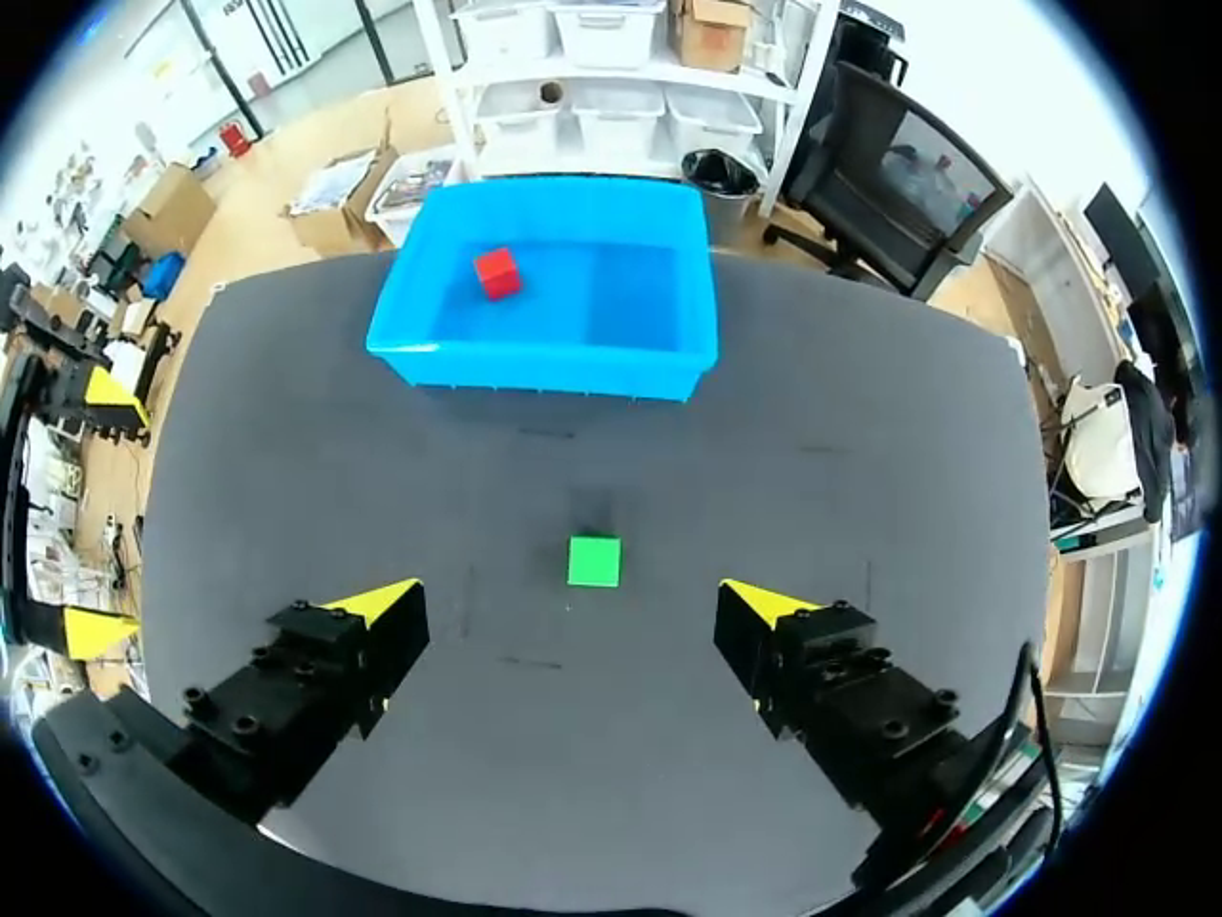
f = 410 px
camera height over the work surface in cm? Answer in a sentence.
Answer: The camera is at 26.9 centimeters.
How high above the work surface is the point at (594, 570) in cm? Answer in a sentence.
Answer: It's 2.8 centimeters up.
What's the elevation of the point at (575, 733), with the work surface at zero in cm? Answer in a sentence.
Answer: It's 0.0 centimeters up.
